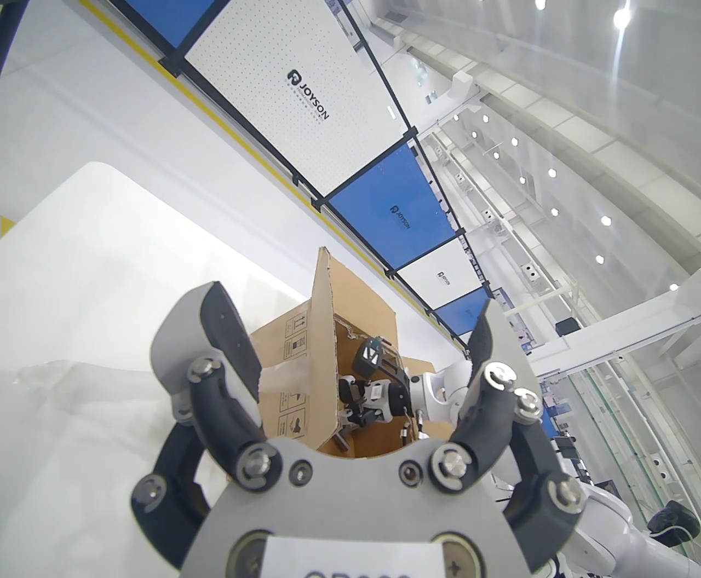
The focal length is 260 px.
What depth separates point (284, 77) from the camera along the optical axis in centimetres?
183.0

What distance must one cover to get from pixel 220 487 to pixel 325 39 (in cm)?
238.7

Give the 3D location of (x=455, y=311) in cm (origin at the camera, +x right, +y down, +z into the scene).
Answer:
(161.2, 36.6, 423.3)

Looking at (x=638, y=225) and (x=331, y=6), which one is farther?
(x=638, y=225)

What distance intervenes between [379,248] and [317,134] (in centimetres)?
142.6

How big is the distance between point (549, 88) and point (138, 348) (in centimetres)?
766.1

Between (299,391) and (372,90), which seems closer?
(299,391)

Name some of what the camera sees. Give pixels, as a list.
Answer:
- box (323,338)

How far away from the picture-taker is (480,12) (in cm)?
527.1

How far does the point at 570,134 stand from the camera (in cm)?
491.4

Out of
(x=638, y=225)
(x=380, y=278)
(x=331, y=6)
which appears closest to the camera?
(x=331, y=6)

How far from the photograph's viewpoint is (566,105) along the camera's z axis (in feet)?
16.197

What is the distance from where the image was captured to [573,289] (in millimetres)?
5555

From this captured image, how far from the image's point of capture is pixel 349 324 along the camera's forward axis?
0.511m

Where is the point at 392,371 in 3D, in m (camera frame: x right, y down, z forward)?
(0.059, 0.136, 0.430)

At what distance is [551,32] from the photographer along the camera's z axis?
4.290 m

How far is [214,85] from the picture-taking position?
1.814m

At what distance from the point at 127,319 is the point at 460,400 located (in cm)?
48.4
